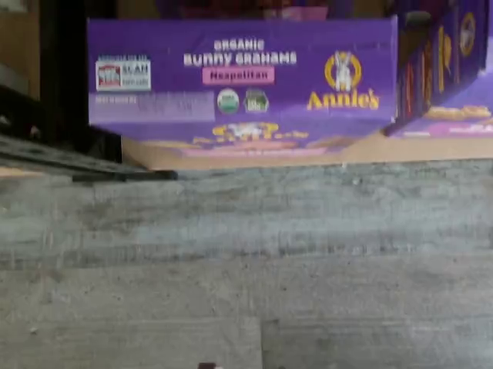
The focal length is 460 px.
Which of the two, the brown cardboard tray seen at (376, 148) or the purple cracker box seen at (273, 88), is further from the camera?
I'd go with the brown cardboard tray.
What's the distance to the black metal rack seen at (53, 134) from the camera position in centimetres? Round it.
31 centimetres or so.
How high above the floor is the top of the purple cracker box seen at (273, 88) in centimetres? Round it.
Its top is 28 centimetres up.
